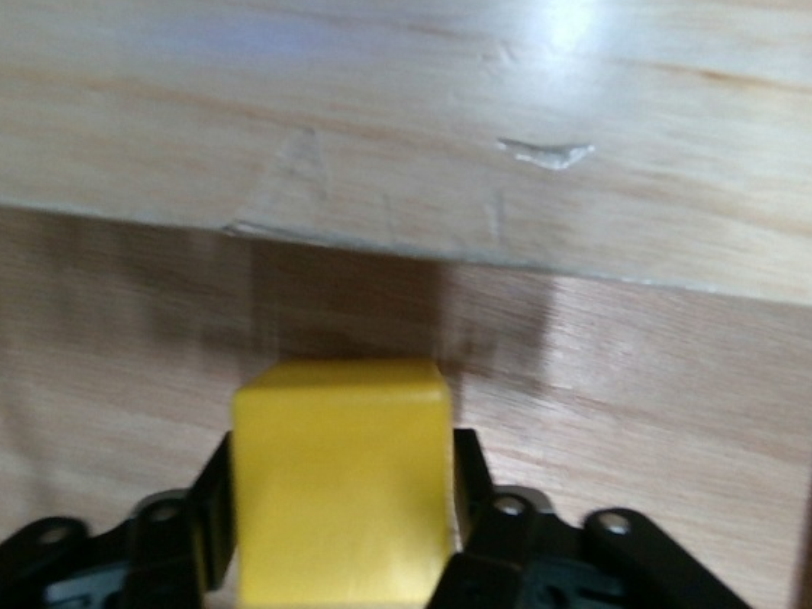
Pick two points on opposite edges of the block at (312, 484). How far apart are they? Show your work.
Physical size ≈ 4.8 cm
Opposite edges: (234, 487), (454, 480)
Size in pixels = sqrt((454 - 234)^2 + (487 - 480)^2) = 220 px
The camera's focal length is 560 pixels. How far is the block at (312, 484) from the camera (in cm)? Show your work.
Depth = focal length * physical size / size in pixels = 560 * 4.8 / 220 = 12.2 cm
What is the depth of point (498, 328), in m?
0.174
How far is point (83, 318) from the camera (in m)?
0.182
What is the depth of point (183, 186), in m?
0.093
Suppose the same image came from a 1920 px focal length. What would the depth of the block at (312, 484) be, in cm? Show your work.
Depth = focal length * physical size / size in pixels = 1920 * 4.8 / 220 = 41.9 cm
